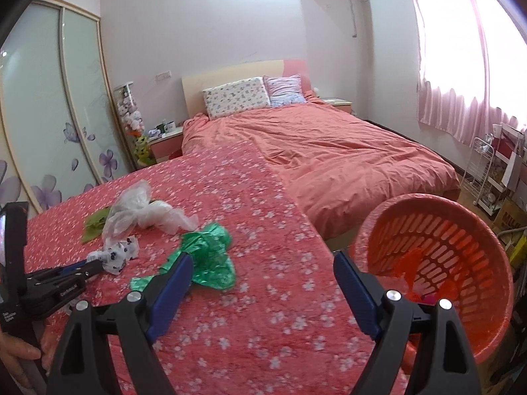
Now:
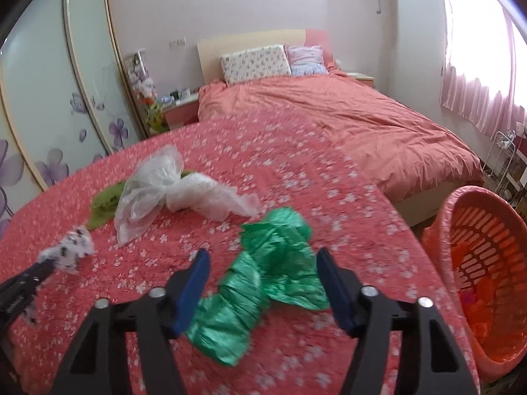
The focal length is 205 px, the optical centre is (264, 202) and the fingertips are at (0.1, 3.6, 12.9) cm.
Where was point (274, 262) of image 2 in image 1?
[200, 259]
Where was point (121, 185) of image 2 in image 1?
[108, 209]
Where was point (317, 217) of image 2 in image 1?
[239, 230]
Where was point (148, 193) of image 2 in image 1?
[126, 214]
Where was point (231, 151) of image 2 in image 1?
[190, 183]
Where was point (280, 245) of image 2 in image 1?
[203, 247]
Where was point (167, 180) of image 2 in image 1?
[139, 205]
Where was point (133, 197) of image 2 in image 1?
[116, 217]
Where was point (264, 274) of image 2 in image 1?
[194, 267]
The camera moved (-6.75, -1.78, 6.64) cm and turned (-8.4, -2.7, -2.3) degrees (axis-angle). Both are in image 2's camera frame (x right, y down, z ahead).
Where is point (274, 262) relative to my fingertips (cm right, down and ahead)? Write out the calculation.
In image 1: (200, 259)
Lens distortion: too large to triangulate
Depth by eye: about 14.6 cm
Right of the camera = (x - centre x) * depth / focal length = (274 - 264) * 14.6 / 205 = 0.7 cm
Down from the camera = (y - centre y) * depth / focal length = (262 - 202) * 14.6 / 205 = 4.3 cm
From the fingertips = (right, down, depth) - fingertips = (0.7, 4.3, 14.6) - (0.1, 3.6, 12.9) = (0.6, 0.7, 1.7) cm
Between the fingers? maybe
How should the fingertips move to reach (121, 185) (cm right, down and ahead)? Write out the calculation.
In image 1: (108, 209)
Lens distortion: too large to triangulate
Depth by eye: about 24.8 cm
Right of the camera: about -21.1 cm
Down from the camera: about -2.5 cm
From the fingertips = (right, down, depth) - fingertips = (-21.1, -2.5, 24.8) - (0.1, 3.6, 12.9) = (-21.2, -6.1, 11.9) cm
Between the fingers? no
